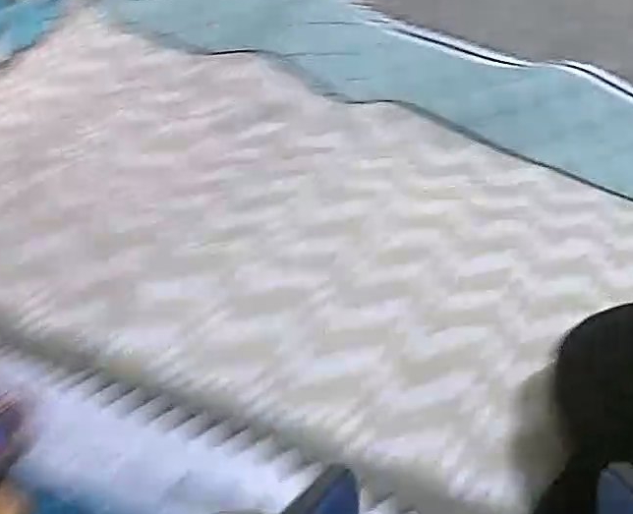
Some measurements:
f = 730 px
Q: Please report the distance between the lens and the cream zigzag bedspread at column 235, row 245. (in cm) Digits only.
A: 30.4
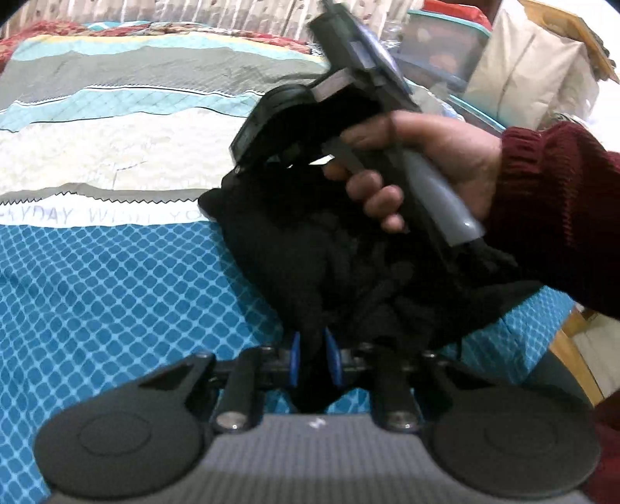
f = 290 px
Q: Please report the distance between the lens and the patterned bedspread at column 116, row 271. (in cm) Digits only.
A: 16.8
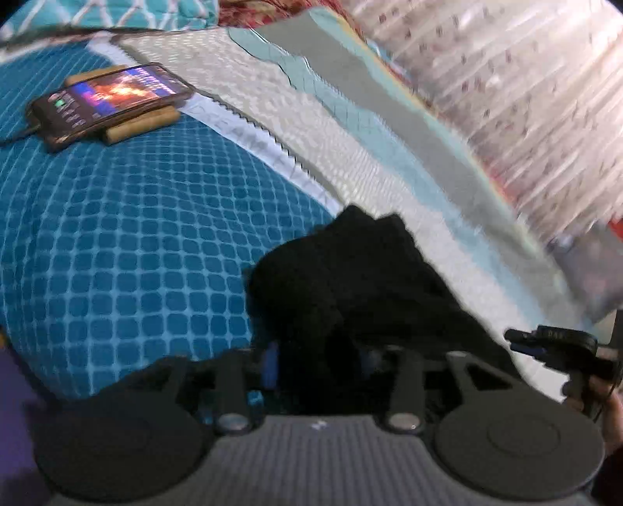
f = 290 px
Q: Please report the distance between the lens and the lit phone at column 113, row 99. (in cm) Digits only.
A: 15.0
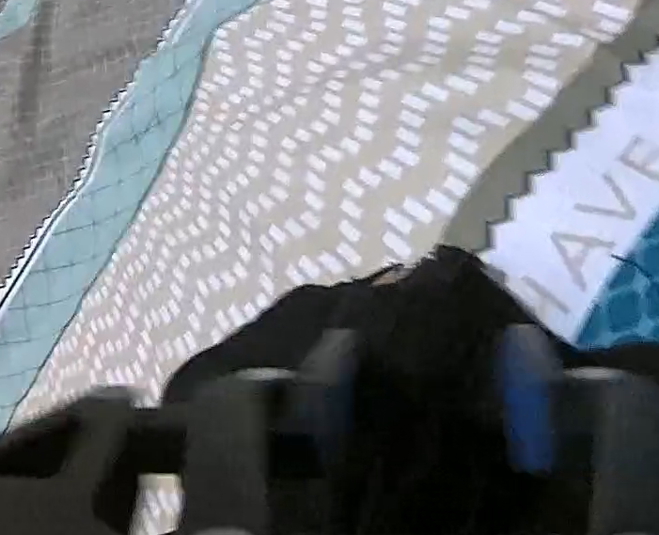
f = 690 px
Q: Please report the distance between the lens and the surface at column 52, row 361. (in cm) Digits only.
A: 40.0
